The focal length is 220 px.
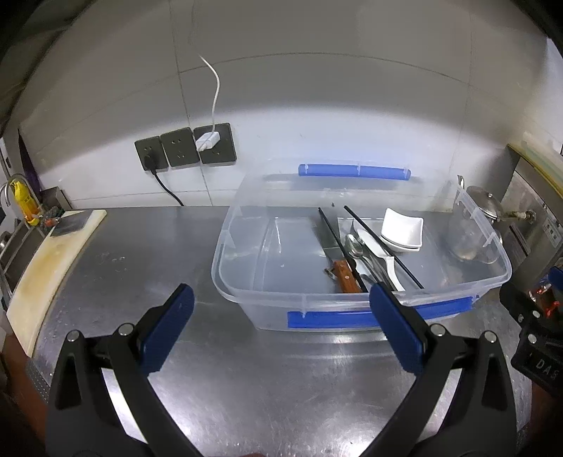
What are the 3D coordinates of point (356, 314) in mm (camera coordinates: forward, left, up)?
(211, -83, -94)

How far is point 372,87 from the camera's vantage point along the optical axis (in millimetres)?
312

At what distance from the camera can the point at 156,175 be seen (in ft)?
1.661

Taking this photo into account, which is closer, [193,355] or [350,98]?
[193,355]

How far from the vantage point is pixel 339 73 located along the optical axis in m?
0.309

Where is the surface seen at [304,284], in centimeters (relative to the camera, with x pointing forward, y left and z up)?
(34.6, -4.2, -9.4)

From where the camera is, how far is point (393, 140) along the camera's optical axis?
1.225 ft

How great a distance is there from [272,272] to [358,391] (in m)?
0.238

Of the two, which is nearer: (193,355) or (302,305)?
(302,305)

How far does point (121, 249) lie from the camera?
16.37 inches

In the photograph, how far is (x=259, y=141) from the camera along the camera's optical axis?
423 mm

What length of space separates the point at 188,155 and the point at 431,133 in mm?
547

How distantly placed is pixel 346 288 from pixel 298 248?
12.4 centimetres

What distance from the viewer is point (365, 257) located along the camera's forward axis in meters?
0.366

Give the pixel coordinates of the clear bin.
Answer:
(246, 299)

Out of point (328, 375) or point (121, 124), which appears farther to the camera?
point (121, 124)

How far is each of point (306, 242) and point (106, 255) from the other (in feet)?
1.556

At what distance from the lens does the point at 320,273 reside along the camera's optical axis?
1.179 ft
